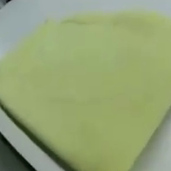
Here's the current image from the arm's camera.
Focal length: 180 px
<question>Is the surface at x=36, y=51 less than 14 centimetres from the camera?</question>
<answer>No</answer>
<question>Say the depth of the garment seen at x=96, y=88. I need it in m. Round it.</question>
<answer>0.19 metres</answer>
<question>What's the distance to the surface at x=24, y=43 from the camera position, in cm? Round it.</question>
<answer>41 centimetres</answer>
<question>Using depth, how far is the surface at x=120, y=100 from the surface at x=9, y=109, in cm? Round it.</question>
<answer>18 centimetres</answer>
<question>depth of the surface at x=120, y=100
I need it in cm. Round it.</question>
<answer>17 centimetres</answer>
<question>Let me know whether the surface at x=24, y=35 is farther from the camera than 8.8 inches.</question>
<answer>Yes</answer>
